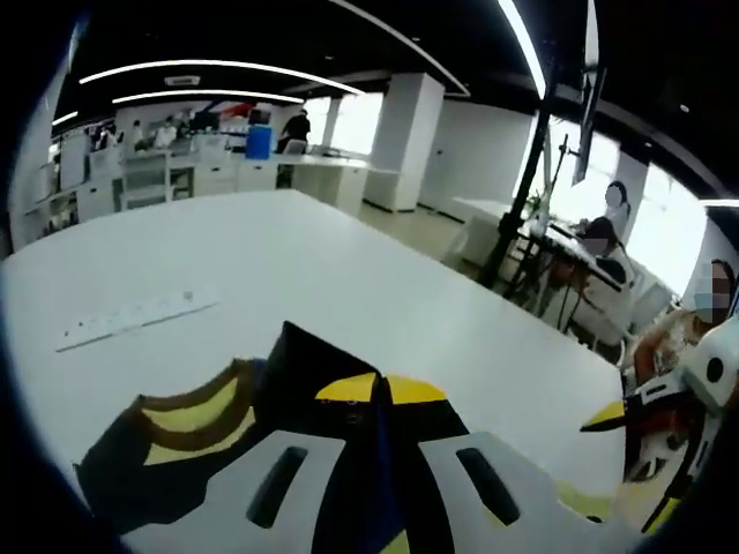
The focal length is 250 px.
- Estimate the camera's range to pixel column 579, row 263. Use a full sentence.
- Pixel column 579, row 263 sits 41.0cm from the camera.
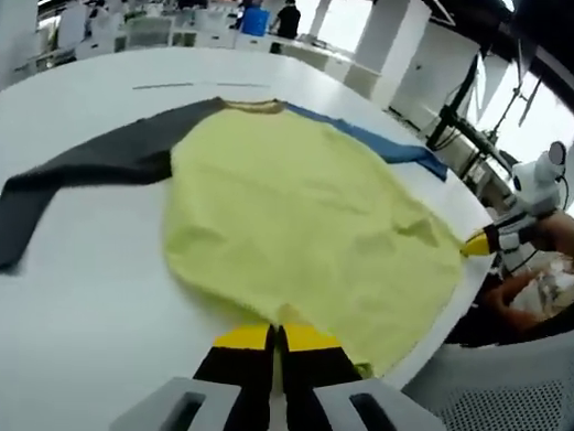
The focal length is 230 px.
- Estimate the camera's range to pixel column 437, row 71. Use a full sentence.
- Pixel column 437, row 71 sits 327.0cm from the camera.
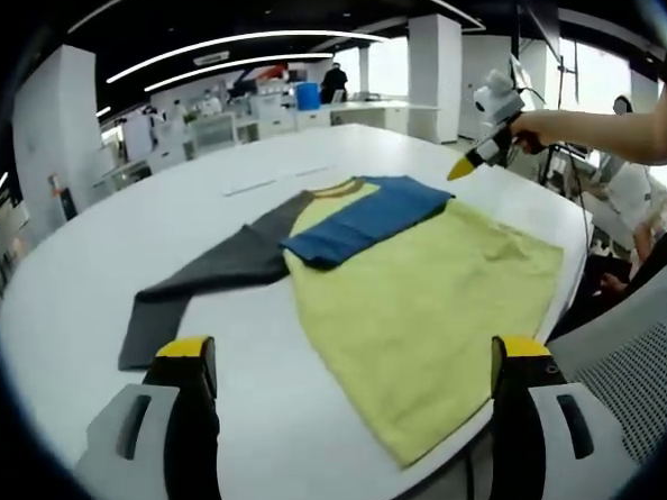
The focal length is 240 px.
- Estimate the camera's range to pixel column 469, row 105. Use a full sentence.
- Pixel column 469, row 105 sits 372.2cm from the camera.
